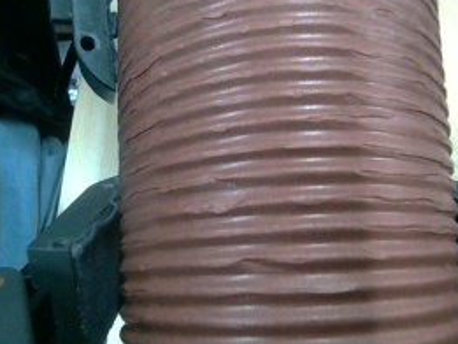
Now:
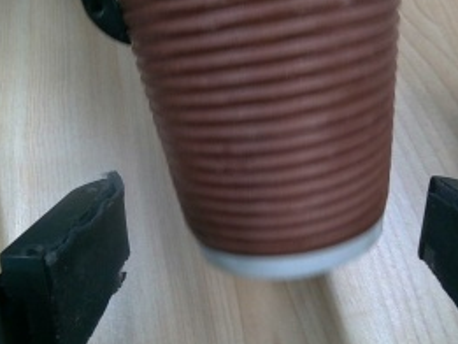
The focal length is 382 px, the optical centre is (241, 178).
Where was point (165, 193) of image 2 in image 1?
hidden
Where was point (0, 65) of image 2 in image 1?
[81, 144]
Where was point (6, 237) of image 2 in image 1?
hidden
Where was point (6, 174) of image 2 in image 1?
hidden
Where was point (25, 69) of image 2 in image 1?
[101, 149]
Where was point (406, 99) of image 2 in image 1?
hidden
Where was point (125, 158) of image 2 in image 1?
hidden
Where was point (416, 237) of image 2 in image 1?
hidden
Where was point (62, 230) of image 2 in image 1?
on the gripper
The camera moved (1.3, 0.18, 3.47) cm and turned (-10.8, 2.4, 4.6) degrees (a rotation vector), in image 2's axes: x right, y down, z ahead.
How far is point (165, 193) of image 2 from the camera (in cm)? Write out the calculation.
Match in image 1: hidden, so can't triangulate
Depth ≈ 18.1 cm
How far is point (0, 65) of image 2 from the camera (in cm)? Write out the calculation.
Match in image 1: (81, 144)
Lens distortion: small
With the camera's turn undone = (81, 144) rotated by (10.8, -2.4, -4.6) degrees = (51, 83)
Parallax in x = 51 − 0 = 51 px
Pixels from centre = 51 − 241 = -190 px
Depth = (focal length × move right − pixels from centre × move ahead) / parallax = (382 × 1.3 − (-190) × 3.47) / 51 = (496.6 − (-659.3)) / 51 = 1155.9 / 51 = 22.7 cm
